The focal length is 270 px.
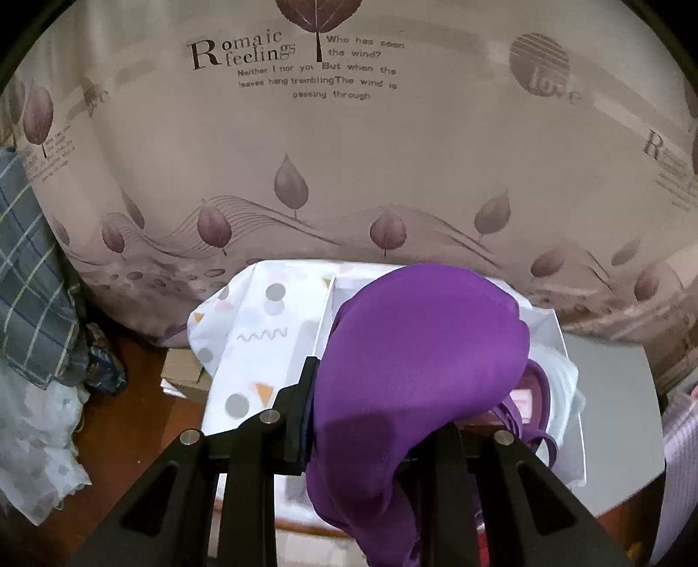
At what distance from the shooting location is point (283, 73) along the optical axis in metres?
0.211

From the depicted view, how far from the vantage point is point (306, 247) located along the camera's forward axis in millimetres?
460

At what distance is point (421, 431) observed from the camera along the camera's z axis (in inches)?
2.80

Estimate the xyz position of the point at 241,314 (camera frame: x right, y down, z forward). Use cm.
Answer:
(-15.6, 2.6, 37.3)

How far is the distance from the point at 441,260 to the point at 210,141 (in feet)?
1.335

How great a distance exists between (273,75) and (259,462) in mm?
331

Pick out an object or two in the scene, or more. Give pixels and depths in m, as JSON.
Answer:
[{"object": "leaf-printed curtain", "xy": [349, 153], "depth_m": 0.299}, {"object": "purple bra", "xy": [415, 375], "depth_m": 0.075}, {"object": "white box", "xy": [563, 349], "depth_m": 0.241}]

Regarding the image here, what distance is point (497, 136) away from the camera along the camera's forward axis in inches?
9.28

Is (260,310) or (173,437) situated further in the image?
(173,437)

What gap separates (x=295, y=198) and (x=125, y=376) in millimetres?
933

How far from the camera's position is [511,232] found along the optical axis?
354 millimetres

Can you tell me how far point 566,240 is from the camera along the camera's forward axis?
1.062 ft

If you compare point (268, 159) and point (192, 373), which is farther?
point (192, 373)

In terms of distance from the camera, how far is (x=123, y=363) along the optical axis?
75.0cm

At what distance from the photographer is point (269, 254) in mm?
469

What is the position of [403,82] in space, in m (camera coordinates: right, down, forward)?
(0.057, -0.222, 0.209)

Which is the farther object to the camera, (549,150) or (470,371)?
(549,150)

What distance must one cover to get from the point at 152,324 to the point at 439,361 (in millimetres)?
780
